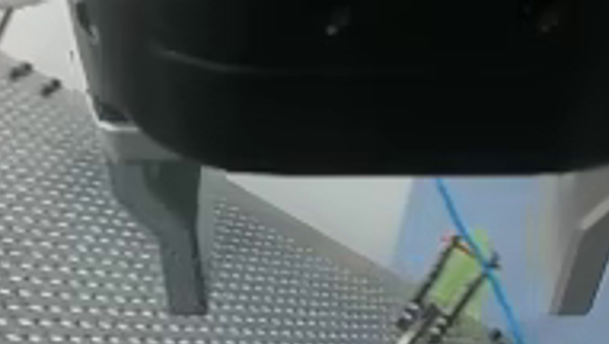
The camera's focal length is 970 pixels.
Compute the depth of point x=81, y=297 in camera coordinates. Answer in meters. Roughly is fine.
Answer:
Estimated at 0.60 m.
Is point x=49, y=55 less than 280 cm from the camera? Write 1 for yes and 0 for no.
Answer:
1
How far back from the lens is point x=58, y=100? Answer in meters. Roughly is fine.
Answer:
Depth: 0.89 m.
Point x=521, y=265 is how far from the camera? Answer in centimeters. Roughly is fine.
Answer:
124 cm, roughly.
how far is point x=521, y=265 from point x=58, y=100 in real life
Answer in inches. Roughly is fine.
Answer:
I'd say 25 in.
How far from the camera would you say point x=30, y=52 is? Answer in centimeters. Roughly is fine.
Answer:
138 cm.
